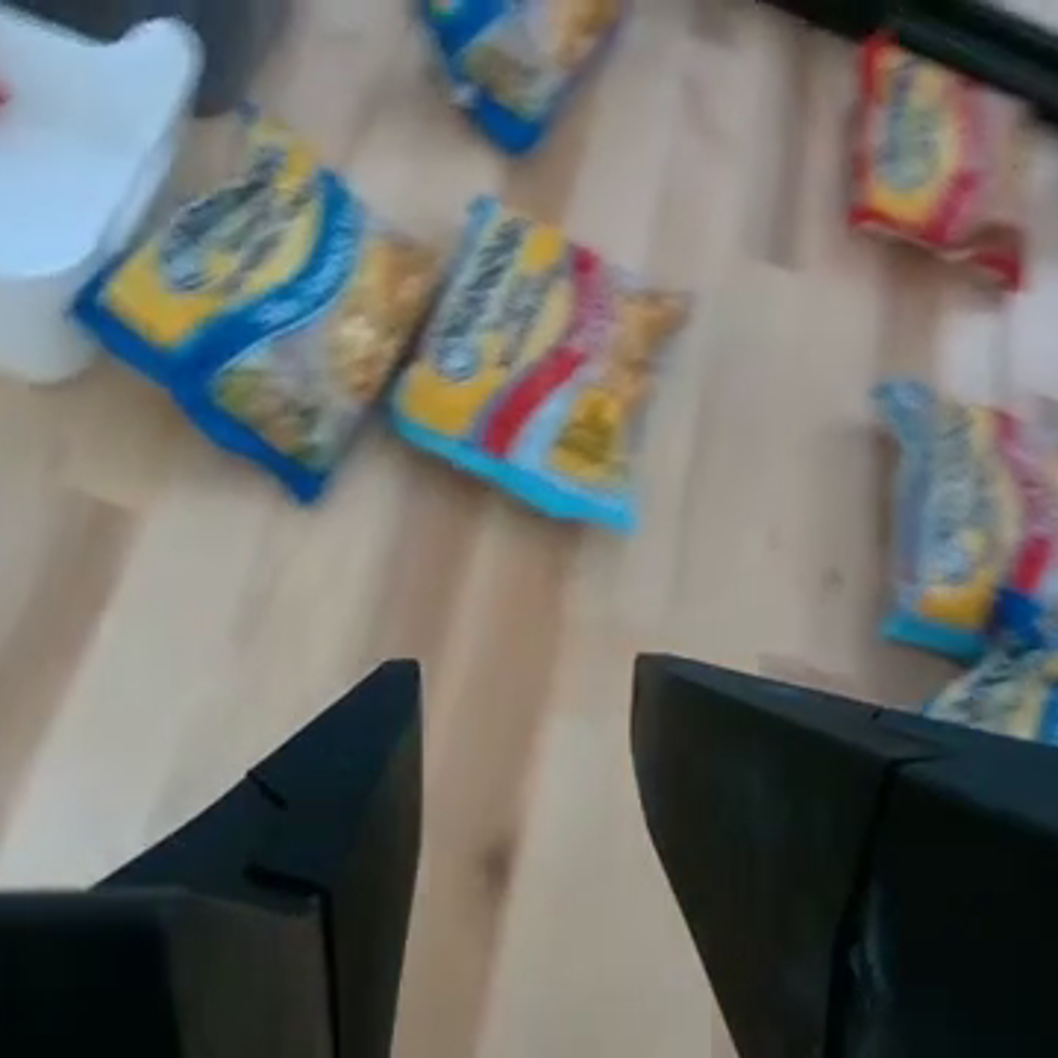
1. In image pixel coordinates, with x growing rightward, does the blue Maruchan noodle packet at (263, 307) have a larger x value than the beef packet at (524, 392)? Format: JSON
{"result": "no"}
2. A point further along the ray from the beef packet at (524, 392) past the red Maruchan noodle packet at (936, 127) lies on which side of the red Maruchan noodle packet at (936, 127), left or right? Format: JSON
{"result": "right"}
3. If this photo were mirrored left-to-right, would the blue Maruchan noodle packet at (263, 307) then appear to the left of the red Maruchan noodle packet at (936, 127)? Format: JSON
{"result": "no"}
